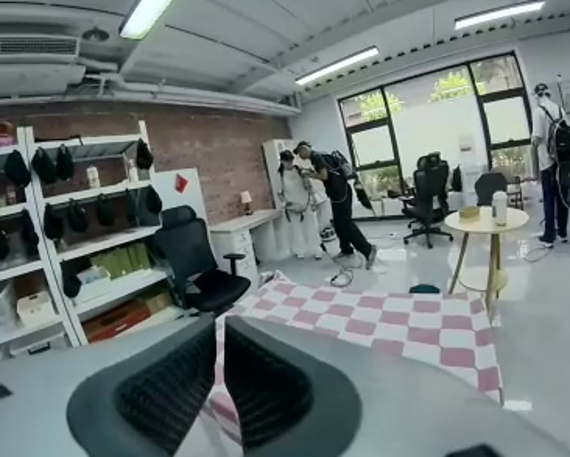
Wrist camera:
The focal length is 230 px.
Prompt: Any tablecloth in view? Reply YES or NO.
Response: YES.

